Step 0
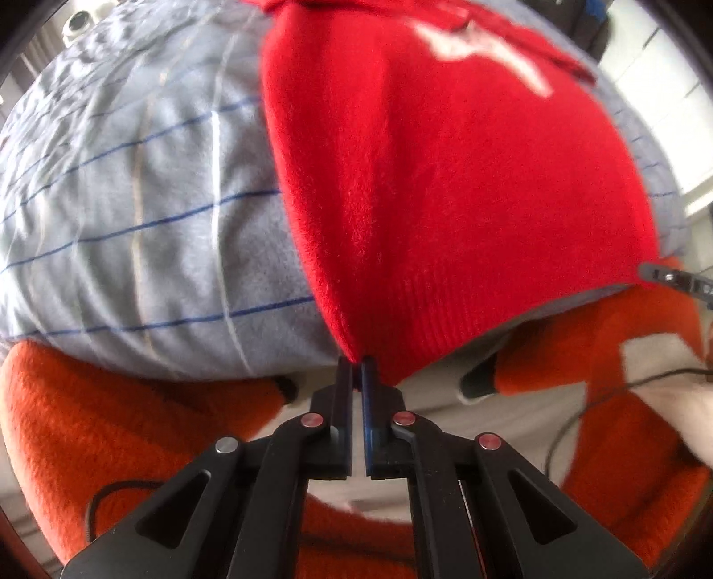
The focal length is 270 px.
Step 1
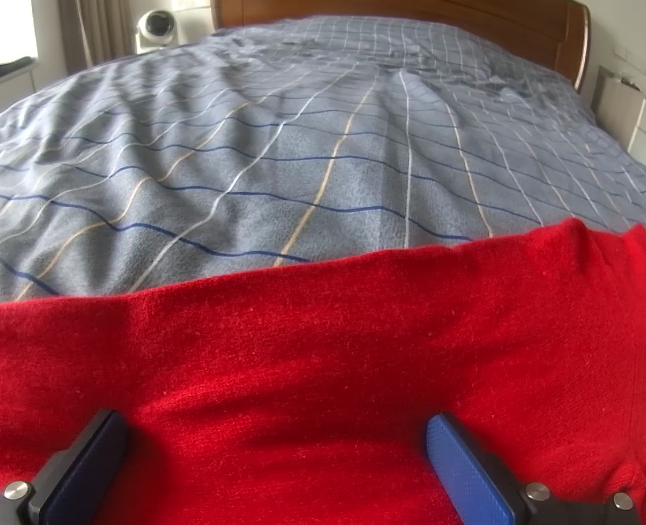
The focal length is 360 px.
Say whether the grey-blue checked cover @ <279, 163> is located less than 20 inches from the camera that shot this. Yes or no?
Yes.

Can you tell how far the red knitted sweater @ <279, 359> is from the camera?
Approx. 4.1 inches.

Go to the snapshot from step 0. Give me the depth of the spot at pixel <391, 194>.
Approx. 4.4 inches.

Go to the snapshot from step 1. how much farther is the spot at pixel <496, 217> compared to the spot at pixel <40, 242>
Approx. 2.6 inches.

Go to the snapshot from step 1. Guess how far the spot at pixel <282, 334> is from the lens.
Approx. 4.4 inches.

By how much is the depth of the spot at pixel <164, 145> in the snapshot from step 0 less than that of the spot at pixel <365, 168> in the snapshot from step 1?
4.8 inches.

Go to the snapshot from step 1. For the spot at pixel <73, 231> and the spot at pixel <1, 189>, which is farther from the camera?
The spot at pixel <1, 189>.

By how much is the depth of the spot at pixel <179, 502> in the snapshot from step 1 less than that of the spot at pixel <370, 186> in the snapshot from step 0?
1.4 inches.

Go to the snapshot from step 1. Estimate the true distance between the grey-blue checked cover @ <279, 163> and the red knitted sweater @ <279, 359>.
Approx. 5.8 inches.

